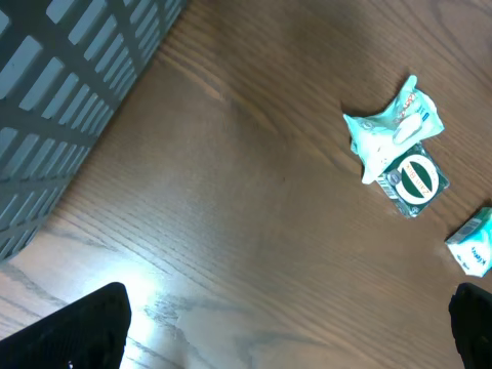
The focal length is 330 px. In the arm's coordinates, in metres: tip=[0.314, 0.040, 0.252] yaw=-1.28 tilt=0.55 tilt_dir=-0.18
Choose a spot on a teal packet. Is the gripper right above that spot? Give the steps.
Teal packet: at (484, 239)
Spot straight below the gripper: (220, 224)
Gap right in the picture ≈ 0.302 m
Gap up in the picture ≈ -0.018 m
Picture right, in the arm's axes = (cos(yaw), sin(yaw)) = (cos(-1.28), sin(-1.28)) = (0.287, -0.958)
Picture up, in the arm's axes = (-sin(yaw), cos(yaw)) = (0.958, 0.287)
Move = gap right × picture right + gap up × picture up = 0.302 × (0.287, -0.958) + (-0.018) × (0.958, 0.287) = (0.069, -0.294) m
Goal = tip + move = (0.314, 0.040) + (0.069, -0.294) = (0.383, -0.254) m
Length of the move = √(0.069² + (-0.294)²) = 0.302 m
Lined up (within 0.02 m)? 0.302 ≥ 0.02, so no
